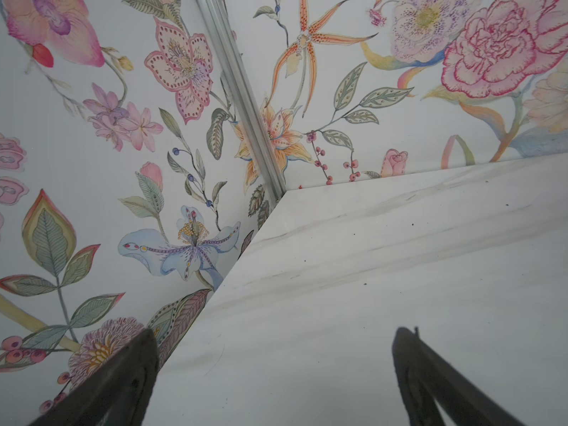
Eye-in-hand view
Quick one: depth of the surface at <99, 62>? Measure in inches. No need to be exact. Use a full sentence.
The range from the camera to the surface at <99, 62> is 12 inches.

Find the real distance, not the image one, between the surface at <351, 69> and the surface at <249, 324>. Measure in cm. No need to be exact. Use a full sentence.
The surface at <249, 324> lies at a distance from the surface at <351, 69> of about 44 centimetres.

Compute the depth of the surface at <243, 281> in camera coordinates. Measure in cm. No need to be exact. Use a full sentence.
The surface at <243, 281> sits 37 centimetres from the camera.

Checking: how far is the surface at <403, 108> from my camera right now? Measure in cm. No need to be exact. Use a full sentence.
The surface at <403, 108> appears at a camera distance of 44 centimetres.

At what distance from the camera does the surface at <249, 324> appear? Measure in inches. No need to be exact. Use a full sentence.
From the lens, the surface at <249, 324> is about 12 inches away.

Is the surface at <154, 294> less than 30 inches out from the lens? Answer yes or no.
yes

